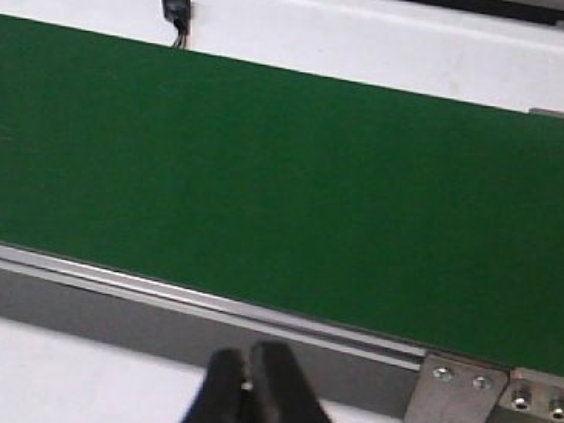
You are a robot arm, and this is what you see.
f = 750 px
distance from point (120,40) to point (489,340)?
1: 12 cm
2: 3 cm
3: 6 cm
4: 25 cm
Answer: 4: 25 cm
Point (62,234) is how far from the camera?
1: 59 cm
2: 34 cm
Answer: 2: 34 cm
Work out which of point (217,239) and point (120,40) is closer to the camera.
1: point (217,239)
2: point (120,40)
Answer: 1: point (217,239)
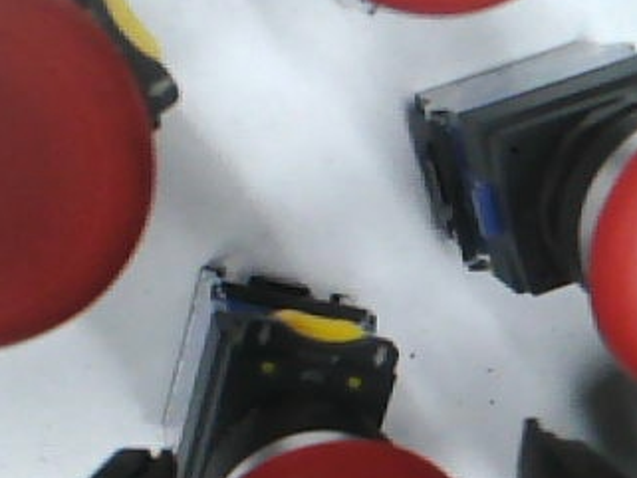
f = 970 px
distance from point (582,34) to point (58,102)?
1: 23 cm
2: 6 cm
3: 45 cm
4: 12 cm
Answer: 4: 12 cm
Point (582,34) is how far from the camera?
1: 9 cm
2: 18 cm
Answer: 2: 18 cm
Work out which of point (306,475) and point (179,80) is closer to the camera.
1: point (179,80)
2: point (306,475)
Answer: 2: point (306,475)
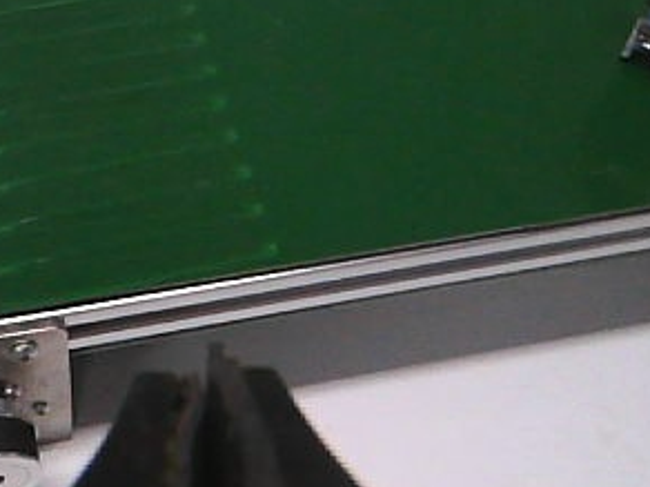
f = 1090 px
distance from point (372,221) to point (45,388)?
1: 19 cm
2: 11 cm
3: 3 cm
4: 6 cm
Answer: 2: 11 cm
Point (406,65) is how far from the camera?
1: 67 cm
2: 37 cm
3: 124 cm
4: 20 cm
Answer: 2: 37 cm
